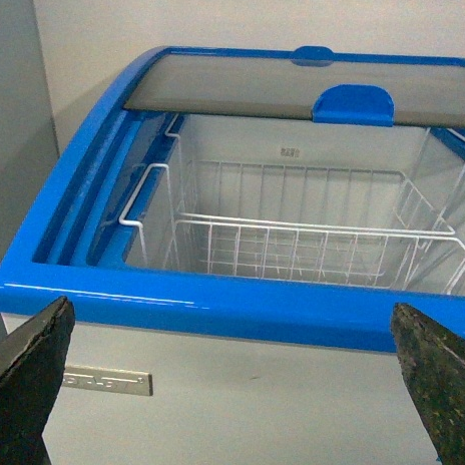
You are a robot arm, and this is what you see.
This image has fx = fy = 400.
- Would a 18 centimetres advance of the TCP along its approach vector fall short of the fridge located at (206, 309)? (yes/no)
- no
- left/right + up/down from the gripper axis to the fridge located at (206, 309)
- left: 0.3 centimetres; down: 8.3 centimetres
